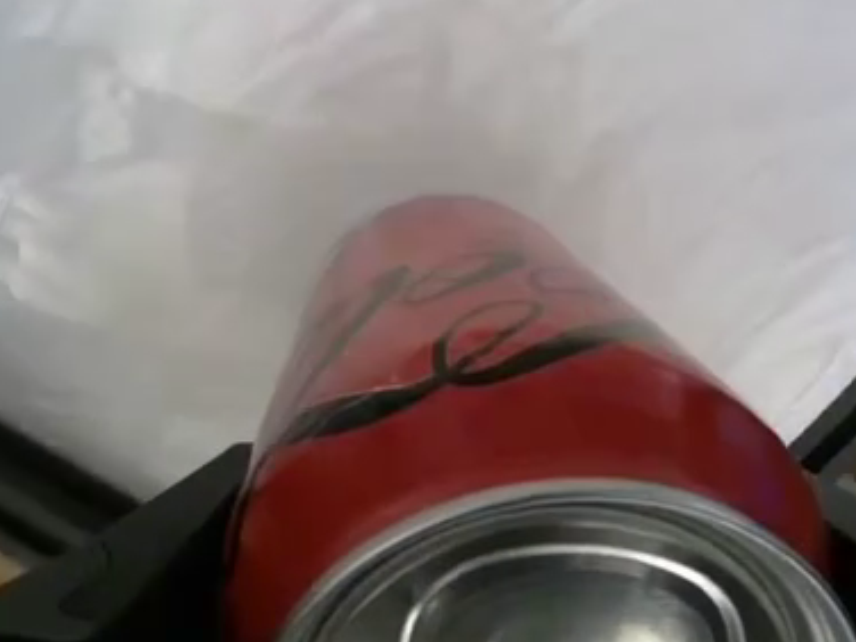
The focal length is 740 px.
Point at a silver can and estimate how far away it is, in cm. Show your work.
Position in the image: (579, 618)
Endpoints: (294, 618), (845, 618)
Span in pixels = 845 - 294 = 551 px
Physical span ≈ 5.0 cm
Depth = focal length · physical span / span in pixels = 740 · 5.0 / 551 = 6.7 cm
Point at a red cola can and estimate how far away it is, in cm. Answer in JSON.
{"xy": [529, 540], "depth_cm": 6.6}
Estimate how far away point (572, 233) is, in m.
0.177
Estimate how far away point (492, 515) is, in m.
0.064
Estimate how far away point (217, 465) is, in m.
0.098
